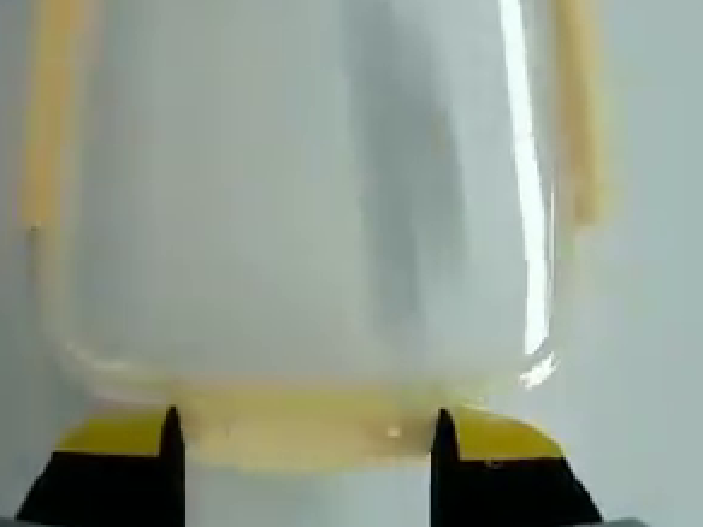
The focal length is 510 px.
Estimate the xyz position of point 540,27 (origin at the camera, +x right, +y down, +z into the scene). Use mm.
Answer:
(77, -90, 175)

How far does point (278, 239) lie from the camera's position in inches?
6.11

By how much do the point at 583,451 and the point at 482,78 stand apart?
0.477ft

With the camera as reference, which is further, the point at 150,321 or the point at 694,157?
the point at 694,157

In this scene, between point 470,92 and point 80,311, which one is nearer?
point 80,311

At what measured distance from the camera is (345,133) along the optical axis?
0.161 metres

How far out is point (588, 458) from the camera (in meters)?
0.172

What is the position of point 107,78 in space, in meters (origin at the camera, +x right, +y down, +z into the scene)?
(-0.083, -0.061, 0.150)

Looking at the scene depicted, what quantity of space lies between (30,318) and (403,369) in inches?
4.84

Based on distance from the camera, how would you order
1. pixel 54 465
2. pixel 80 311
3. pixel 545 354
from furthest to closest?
1. pixel 545 354
2. pixel 80 311
3. pixel 54 465

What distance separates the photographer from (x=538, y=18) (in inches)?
6.90

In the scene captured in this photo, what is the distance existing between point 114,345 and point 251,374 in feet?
0.145

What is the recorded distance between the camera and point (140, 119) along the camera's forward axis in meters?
0.151

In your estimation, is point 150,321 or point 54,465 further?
point 150,321

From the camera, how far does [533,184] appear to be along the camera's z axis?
0.170 meters

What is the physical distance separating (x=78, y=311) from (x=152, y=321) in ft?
0.084

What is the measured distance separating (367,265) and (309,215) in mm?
24

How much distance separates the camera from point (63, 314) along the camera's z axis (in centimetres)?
14.4

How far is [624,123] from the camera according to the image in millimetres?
181

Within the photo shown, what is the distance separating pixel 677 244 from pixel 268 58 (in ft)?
0.587

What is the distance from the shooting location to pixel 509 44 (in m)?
0.172

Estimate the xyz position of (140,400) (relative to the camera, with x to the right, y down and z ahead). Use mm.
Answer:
(-65, 45, 147)

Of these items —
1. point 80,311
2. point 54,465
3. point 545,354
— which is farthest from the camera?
point 545,354
